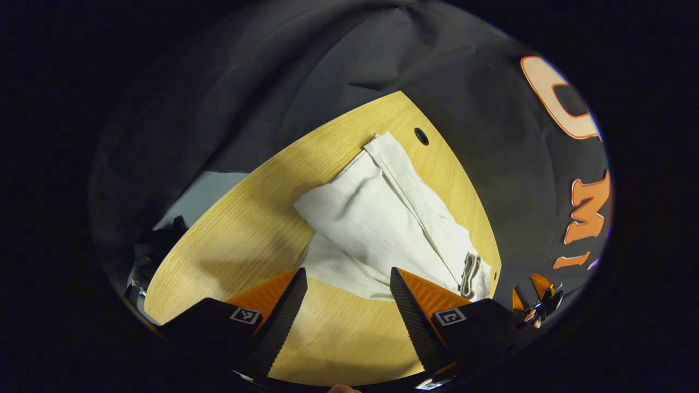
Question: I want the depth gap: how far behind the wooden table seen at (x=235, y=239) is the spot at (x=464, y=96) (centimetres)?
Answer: 18.8 cm.

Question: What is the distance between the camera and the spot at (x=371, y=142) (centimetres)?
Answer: 23.7 cm.

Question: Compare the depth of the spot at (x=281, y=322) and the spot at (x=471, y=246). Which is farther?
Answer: The spot at (x=471, y=246).

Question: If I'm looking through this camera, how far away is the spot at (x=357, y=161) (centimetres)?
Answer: 23.1 cm.

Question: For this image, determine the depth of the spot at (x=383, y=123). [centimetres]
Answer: 31.1 cm.

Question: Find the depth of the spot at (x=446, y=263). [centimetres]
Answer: 29.3 cm.

